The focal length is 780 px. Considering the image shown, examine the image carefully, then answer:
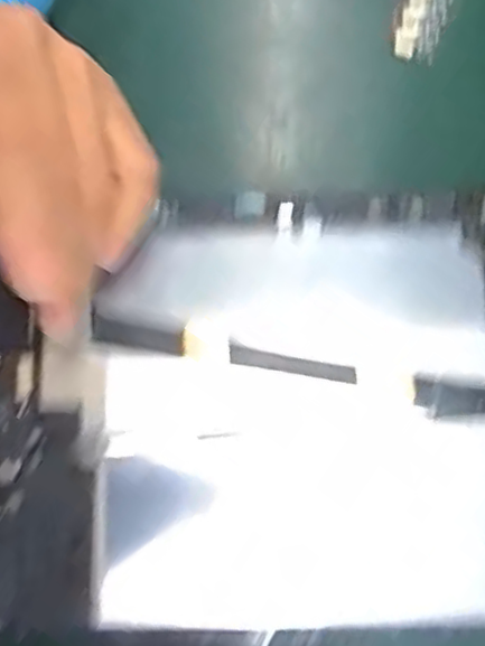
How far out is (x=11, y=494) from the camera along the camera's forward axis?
0.260 m

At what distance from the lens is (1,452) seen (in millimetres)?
263

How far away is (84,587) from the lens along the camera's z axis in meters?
0.253

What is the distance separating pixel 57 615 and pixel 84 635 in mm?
11

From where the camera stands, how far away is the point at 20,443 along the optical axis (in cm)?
26.3

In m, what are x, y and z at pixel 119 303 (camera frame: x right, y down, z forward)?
(-0.044, -0.007, 0.278)

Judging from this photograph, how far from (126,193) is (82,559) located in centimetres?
11.9

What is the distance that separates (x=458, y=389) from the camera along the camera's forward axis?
0.269m

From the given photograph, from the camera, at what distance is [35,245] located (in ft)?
0.644

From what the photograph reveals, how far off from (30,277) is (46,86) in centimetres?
5.6

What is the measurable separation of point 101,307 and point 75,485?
0.062 metres

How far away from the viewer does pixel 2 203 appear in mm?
194

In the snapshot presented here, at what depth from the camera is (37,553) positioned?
25.5 centimetres

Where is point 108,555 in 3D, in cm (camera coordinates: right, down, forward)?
(-4.5, 7.7, 25.7)

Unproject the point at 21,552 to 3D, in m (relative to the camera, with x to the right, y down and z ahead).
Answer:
(-0.073, 0.075, 0.255)

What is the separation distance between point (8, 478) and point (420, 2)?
24.9cm

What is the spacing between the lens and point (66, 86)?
0.220 metres
